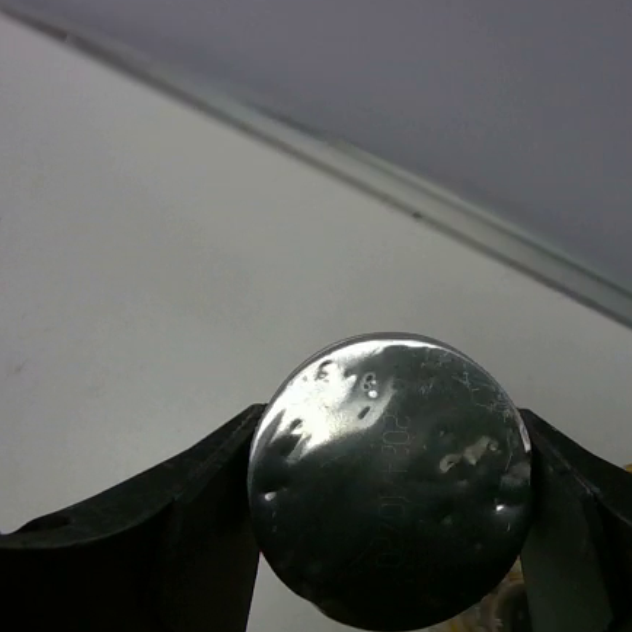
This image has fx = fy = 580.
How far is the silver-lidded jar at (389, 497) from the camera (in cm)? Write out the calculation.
True span ≈ 5.7 cm
Opposite edges: (389, 334), (389, 631)
Span in pixels = 631 - 334 = 297 px
Depth = focal length · true span / span in pixels = 580 · 5.7 / 297 = 11.1 cm
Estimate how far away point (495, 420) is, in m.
0.112
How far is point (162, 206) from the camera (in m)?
0.508
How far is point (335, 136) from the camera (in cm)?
56.9
